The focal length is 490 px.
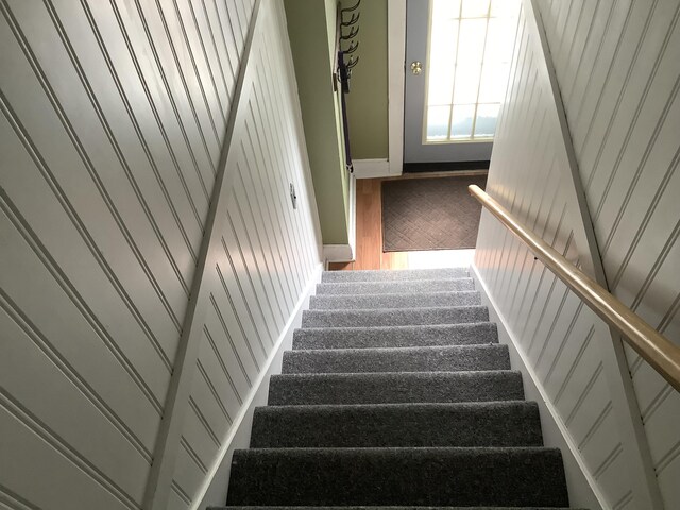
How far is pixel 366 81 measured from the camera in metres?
4.44

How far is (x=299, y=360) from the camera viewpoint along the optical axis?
7.78 feet

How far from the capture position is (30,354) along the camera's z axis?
711mm

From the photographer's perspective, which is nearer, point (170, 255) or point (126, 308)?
point (126, 308)

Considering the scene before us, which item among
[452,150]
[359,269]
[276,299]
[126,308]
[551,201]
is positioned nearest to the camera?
[126,308]

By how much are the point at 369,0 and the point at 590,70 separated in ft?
9.70

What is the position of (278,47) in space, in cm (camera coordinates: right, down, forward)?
(-31, -105, 249)

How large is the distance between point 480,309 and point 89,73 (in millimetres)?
2326

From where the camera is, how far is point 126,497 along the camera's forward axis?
1003 millimetres

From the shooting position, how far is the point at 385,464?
5.32ft

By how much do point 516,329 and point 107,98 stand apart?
1.84m

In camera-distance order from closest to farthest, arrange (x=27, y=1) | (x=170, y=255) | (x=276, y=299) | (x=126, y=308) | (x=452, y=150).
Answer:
1. (x=27, y=1)
2. (x=126, y=308)
3. (x=170, y=255)
4. (x=276, y=299)
5. (x=452, y=150)

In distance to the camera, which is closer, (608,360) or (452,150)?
(608,360)

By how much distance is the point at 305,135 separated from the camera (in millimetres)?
3213

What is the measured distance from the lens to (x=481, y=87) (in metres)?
4.47

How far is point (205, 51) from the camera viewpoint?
4.63ft

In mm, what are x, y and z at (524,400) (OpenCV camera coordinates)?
(752, 592, 2010)

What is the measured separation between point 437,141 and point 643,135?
3871 mm

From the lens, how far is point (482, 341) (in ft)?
8.03

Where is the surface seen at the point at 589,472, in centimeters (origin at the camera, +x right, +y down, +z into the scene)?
(73, 63, 144)

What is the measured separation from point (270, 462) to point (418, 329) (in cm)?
114

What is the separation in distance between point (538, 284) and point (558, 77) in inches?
29.0

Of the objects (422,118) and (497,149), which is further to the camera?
(422,118)
